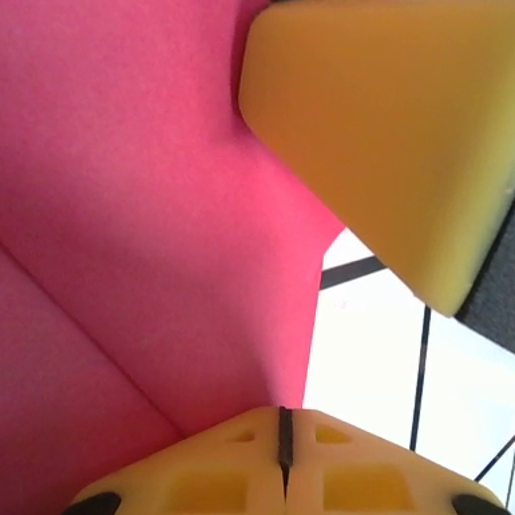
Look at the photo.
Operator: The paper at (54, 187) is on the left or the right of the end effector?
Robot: left
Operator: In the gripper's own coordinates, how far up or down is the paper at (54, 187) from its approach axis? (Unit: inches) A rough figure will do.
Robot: up: 2 inches
